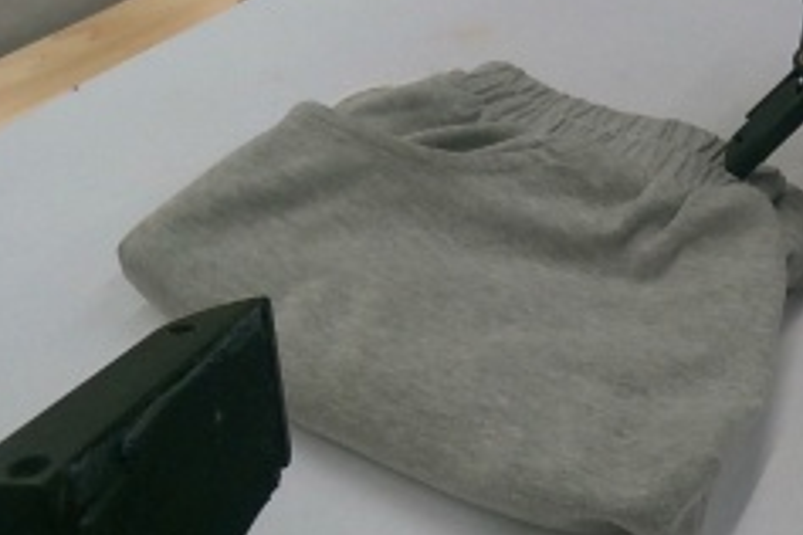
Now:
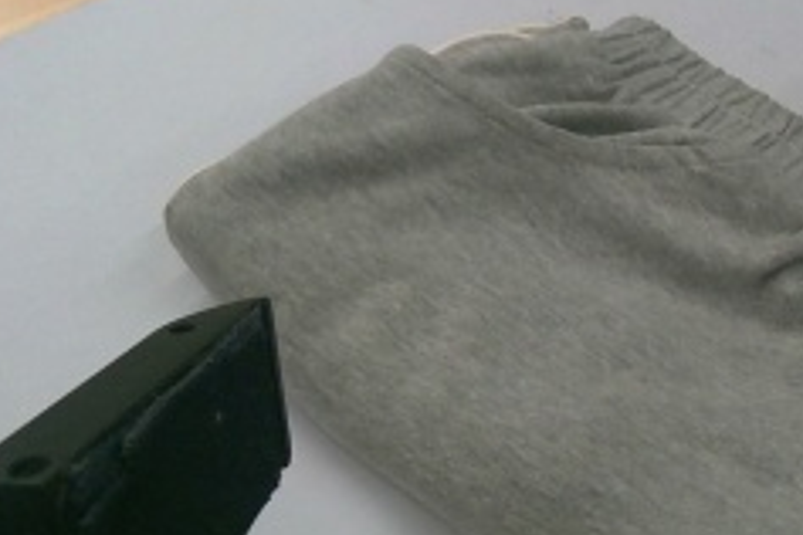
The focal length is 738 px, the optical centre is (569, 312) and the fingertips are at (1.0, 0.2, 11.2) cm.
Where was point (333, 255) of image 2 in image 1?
[261, 267]
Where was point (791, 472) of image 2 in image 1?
[645, 386]
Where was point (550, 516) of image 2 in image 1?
[451, 431]
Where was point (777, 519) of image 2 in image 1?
[634, 419]
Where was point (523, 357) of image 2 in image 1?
[423, 322]
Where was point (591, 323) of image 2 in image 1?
[479, 293]
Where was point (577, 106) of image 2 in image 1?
[449, 129]
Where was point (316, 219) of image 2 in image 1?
[244, 241]
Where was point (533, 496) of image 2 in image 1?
[436, 417]
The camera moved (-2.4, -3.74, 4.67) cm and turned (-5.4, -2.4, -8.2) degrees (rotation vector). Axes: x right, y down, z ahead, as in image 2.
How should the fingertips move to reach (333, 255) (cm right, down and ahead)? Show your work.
Same point in image 1: (261, 267)
Lens distortion: small
With the camera's turn undone = (261, 267) rotated by (5.4, 2.4, 8.2) degrees = (307, 157)
Disparity in y = 157 - 255 = -98 px
Pixels from centre = 157 - 312 = -155 px
Depth = (focal length * move down - pixels from centre * move ahead) / disparity = (738 * (-3.74) - (-155) * 4.67) / (-98) = (-2760.12 - (-723.85)) / (-98) = -2036.27 / (-98) = 20.8 cm
Right of the camera = (x - centre x) * depth / focal length = (333 - 569) * 20.8 / 738 = -6.7 cm
Down from the camera = (y - centre y) * depth / focal length = (255 - 312) * 20.8 / 738 = -1.6 cm
From the fingertips = (right, down, depth) - fingertips = (-6.7, -1.6, 20.8) - (1.0, 0.2, 11.2) = (-7.7, -1.8, 9.6) cm
Between the fingers? no
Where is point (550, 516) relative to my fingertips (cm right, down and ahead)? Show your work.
Same point in image 1: (451, 431)
Lens distortion: small
With the camera's turn undone = (451, 431) rotated by (5.4, 2.4, 8.2) degrees = (473, 345)
Disparity in y = 345 - 516 = -171 px
Pixels from centre = 345 - 312 = 33 px
Depth = (focal length * move down - pixels from centre * move ahead) / disparity = (738 * (-3.74) - 33 * 4.67) / (-171) = (-2760.12 - 154.11) / (-171) = -2914.23 / (-171) = 17.0 cm
Right of the camera = (x - centre x) * depth / focal length = (550 - 569) * 17.0 / 738 = -0.4 cm
Down from the camera = (y - centre y) * depth / focal length = (516 - 312) * 17.0 / 738 = 4.7 cm
From the fingertips = (right, down, depth) - fingertips = (-0.4, 4.7, 17.0) - (1.0, 0.2, 11.2) = (-1.4, 4.5, 5.8) cm
Between the fingers? no
